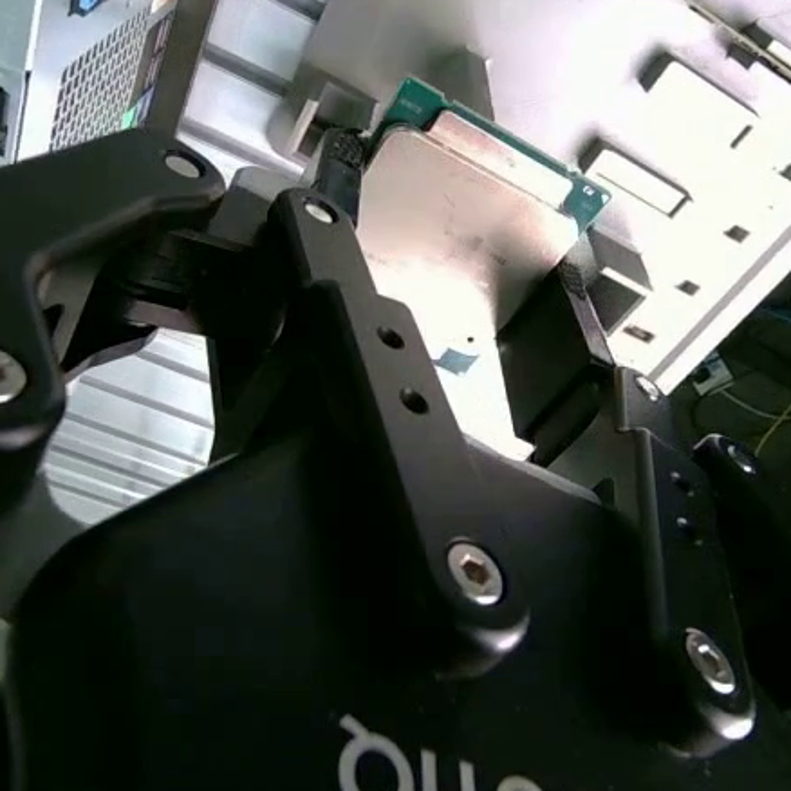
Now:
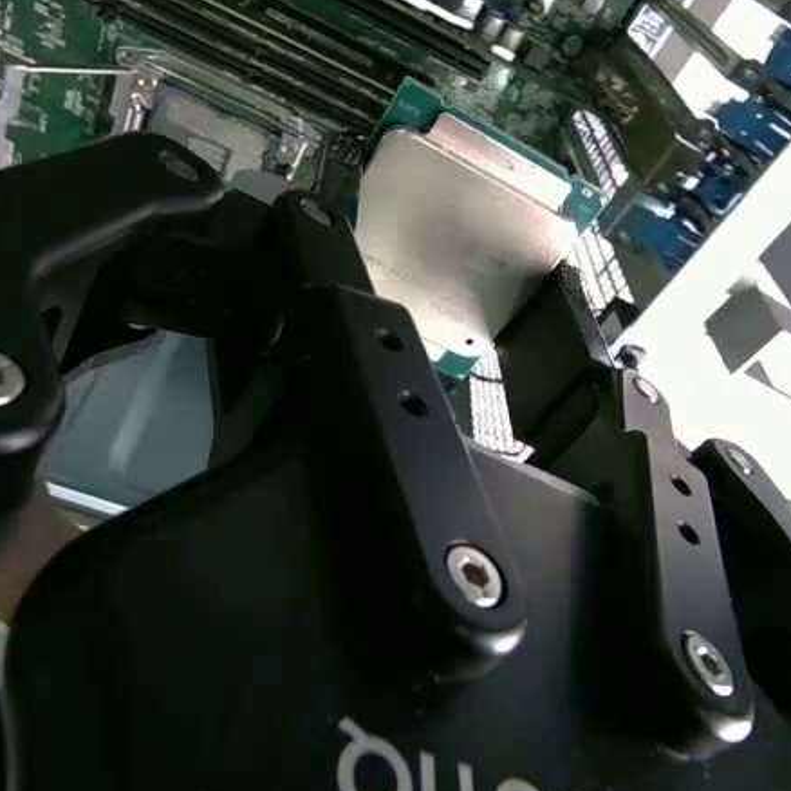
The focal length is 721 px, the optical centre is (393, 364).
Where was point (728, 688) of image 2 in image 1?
on the gripper
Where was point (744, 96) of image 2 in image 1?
out of view
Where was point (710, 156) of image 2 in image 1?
out of view
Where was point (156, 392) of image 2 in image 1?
out of view
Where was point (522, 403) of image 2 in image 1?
on the gripper
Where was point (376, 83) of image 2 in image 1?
out of view
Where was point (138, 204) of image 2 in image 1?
on the gripper
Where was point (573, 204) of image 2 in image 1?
moved
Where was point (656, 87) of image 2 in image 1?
out of view
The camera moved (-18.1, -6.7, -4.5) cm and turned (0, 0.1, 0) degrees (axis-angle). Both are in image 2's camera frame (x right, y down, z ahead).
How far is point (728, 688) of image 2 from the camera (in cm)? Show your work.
In image 1: it moves with the camera, so can't triangulate
Depth by eye ≈ 7.3 cm
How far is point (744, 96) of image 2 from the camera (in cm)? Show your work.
In image 1: out of view, so can't triangulate
Depth by eye ≈ 21.3 cm
